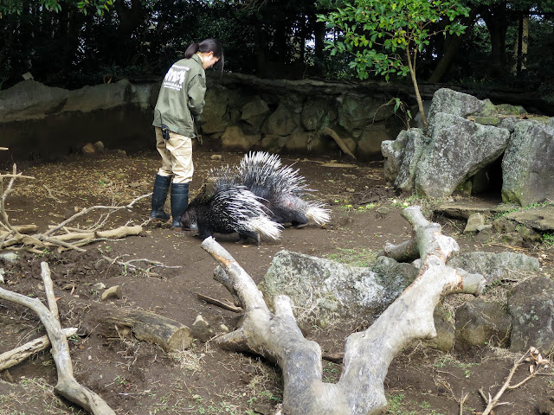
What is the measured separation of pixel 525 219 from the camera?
210 inches

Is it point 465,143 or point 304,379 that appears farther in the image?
point 465,143

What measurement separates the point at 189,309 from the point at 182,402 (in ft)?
3.18

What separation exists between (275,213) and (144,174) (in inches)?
125

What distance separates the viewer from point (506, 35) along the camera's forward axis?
1073 centimetres

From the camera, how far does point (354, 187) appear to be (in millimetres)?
8211

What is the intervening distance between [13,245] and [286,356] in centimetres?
292

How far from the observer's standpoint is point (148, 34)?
11031 millimetres

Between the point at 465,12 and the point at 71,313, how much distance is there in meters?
5.25

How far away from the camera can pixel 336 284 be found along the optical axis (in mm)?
3773

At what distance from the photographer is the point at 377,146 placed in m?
10.3

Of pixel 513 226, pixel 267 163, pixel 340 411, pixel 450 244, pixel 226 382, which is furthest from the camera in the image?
pixel 267 163

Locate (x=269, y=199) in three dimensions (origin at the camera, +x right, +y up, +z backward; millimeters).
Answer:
(-75, 84, -6160)

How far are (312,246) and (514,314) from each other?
2.21 metres

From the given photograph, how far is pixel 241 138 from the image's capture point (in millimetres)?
10945

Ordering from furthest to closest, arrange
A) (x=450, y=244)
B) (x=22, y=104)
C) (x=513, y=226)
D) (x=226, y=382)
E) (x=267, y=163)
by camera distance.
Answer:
(x=22, y=104) → (x=267, y=163) → (x=513, y=226) → (x=450, y=244) → (x=226, y=382)

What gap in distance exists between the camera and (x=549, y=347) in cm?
329

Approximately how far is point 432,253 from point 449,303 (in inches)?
19.6

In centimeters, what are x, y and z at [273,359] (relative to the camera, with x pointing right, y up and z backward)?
(-2, -76, -303)

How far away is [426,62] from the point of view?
10203 millimetres

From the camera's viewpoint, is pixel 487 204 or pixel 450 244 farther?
pixel 487 204

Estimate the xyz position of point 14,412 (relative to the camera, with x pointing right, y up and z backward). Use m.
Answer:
(-1.14, -0.89, -2.61)

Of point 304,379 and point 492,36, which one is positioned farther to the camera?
point 492,36
